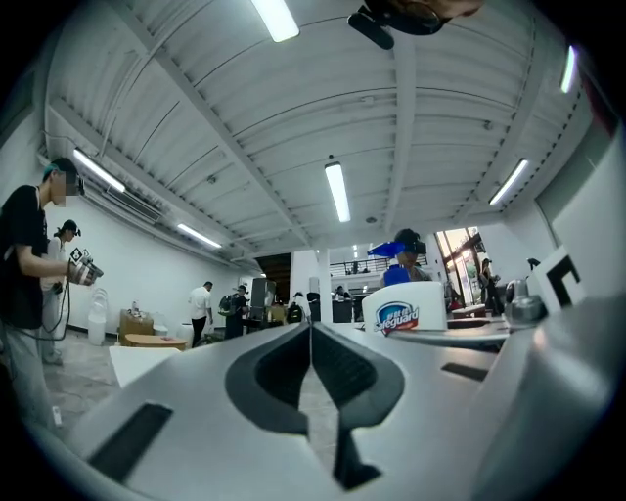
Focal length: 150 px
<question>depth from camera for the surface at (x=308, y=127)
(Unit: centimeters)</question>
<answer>132.2 cm</answer>
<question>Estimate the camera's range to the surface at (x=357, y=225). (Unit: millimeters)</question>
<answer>3264 mm</answer>
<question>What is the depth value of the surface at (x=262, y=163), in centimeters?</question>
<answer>174.0 cm</answer>
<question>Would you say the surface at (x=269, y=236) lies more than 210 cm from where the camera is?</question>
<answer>yes</answer>
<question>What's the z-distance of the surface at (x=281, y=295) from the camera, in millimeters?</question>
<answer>4893 mm</answer>
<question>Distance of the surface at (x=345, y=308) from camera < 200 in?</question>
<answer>yes</answer>
